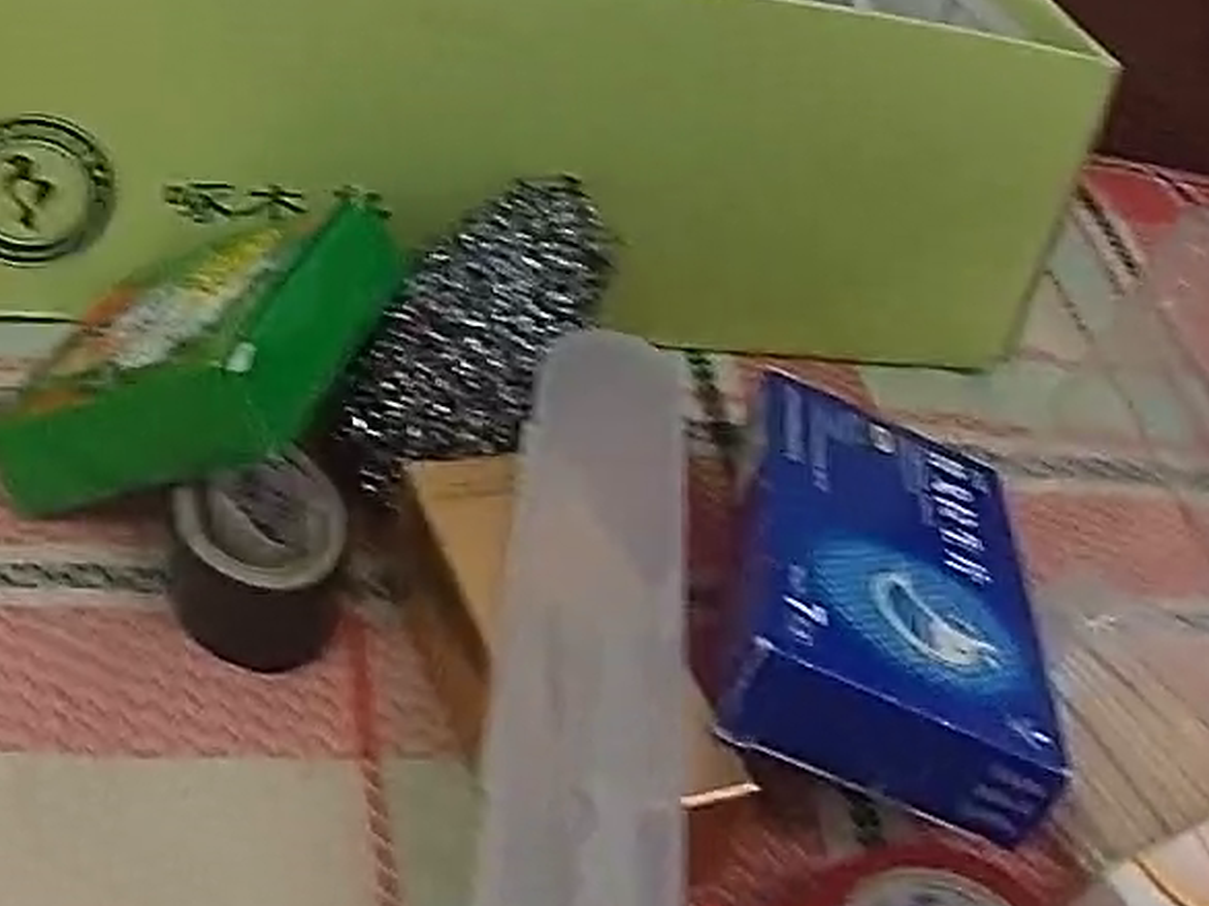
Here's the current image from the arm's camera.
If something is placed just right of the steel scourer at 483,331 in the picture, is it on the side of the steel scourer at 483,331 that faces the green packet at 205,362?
no

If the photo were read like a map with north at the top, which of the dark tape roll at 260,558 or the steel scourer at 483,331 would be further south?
the dark tape roll

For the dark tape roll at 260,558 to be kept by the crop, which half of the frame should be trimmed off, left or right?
right

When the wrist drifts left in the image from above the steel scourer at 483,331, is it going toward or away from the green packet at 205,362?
toward

